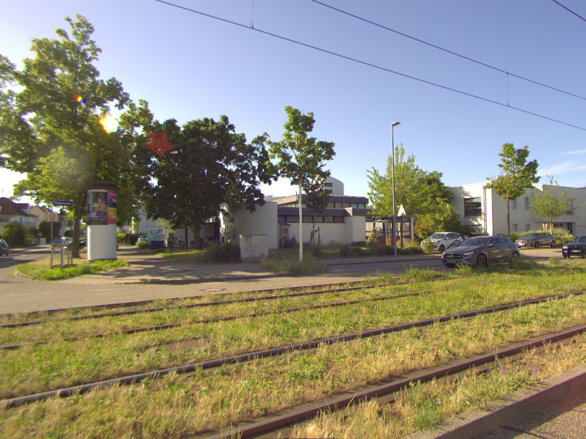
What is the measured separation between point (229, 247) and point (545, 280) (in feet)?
43.3

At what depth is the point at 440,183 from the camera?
154 ft

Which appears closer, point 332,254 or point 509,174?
point 332,254

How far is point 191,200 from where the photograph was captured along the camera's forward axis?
85.4ft

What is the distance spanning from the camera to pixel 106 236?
1939 cm

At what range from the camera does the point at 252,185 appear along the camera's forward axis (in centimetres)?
2804

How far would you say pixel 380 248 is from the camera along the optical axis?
22.6 metres

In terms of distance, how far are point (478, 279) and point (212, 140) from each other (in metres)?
21.4

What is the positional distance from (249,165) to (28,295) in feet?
58.0

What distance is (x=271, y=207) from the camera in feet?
97.6

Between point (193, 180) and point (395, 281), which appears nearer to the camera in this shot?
point (395, 281)

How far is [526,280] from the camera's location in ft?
30.2

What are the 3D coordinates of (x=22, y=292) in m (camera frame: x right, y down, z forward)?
(-7.68, 1.99, 10.51)

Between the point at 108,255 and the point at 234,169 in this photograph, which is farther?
the point at 234,169

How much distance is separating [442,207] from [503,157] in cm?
1852

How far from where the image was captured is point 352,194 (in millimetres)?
48553

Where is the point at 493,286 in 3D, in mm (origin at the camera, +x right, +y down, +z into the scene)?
(4726, 1529, 8321)

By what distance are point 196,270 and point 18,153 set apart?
14823mm

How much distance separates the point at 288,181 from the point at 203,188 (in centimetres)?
734

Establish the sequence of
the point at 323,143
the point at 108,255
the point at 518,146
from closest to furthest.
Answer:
the point at 323,143
the point at 108,255
the point at 518,146

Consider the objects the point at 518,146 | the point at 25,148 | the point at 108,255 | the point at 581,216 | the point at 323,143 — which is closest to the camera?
the point at 323,143

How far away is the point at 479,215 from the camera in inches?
1749

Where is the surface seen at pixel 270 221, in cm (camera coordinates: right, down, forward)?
(-182, 13, 2961)
